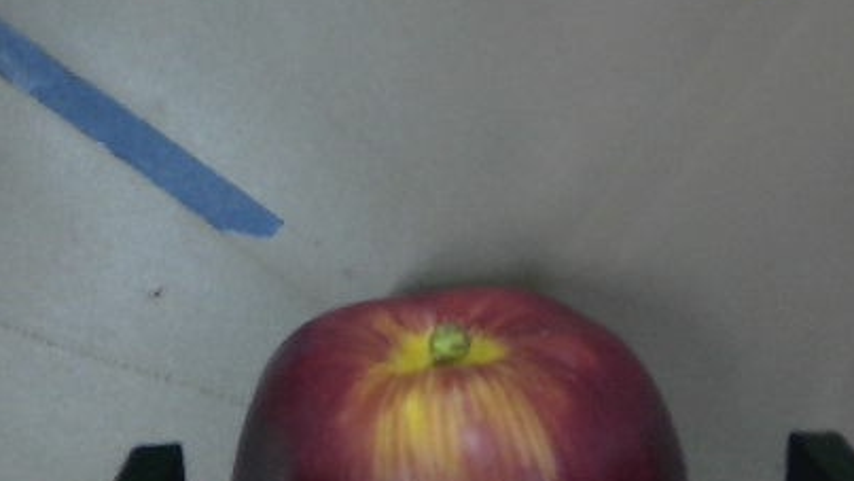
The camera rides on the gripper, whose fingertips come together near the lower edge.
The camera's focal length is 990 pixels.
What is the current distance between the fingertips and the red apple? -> Approximately 0.015 metres.
